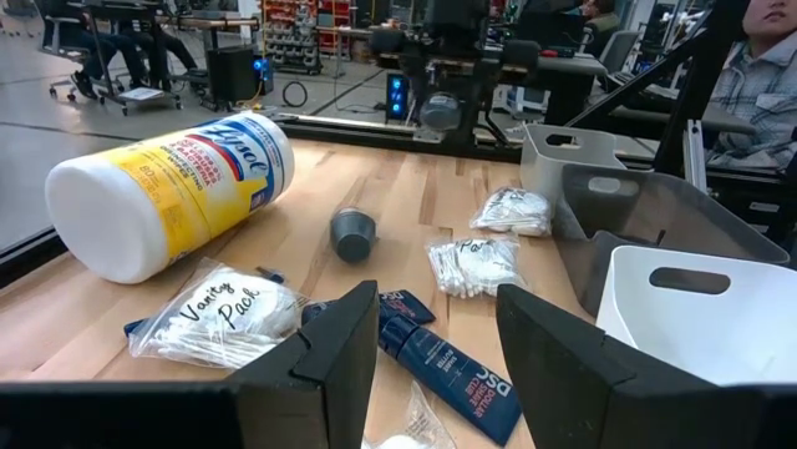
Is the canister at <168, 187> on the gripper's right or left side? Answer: Left
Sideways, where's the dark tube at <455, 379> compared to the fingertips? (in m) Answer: 0.024 m right
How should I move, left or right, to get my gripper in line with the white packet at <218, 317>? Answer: Left
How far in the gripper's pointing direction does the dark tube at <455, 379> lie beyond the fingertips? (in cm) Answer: About 11.7 cm
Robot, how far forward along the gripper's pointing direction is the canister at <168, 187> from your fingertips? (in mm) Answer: About 213 mm
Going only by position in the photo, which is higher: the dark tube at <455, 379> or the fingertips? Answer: The fingertips
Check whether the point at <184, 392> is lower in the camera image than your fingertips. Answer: Yes
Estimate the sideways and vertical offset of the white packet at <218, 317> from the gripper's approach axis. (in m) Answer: 0.135 m left, 0.094 m down
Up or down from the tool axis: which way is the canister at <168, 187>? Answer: Down
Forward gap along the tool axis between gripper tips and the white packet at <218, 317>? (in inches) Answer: About 5.4 in
